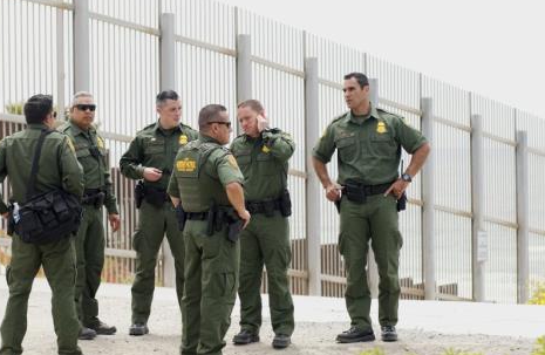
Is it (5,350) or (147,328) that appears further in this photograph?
(147,328)

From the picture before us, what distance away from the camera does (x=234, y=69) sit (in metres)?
30.3

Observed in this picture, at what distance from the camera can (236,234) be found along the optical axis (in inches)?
543

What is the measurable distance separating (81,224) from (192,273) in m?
2.31

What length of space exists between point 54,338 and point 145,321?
0.72 m

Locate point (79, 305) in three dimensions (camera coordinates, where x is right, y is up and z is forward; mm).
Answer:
(-1407, -930, 16368)

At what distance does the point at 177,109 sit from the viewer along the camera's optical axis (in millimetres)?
16502

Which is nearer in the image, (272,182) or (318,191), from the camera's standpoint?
(272,182)

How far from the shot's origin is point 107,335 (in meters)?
16.9

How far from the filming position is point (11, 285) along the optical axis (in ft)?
47.3

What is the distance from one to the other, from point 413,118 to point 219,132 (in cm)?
2324

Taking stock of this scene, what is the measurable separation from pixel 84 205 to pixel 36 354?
1.27m

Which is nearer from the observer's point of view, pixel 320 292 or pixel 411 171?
pixel 411 171

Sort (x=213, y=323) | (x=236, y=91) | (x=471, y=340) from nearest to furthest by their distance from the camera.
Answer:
(x=213, y=323) < (x=471, y=340) < (x=236, y=91)

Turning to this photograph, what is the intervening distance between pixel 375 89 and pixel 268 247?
19.4 metres

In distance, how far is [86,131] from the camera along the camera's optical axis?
16328mm

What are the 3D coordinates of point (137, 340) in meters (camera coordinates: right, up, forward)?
(-0.99, -1.20, 16.54)

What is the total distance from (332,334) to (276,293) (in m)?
1.58

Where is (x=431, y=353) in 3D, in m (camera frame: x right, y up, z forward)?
(1.09, -1.20, 15.35)

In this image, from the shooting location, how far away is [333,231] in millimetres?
33587

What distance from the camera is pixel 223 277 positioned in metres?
13.8

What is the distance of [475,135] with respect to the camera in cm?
3995

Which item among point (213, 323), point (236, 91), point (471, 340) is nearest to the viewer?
point (213, 323)
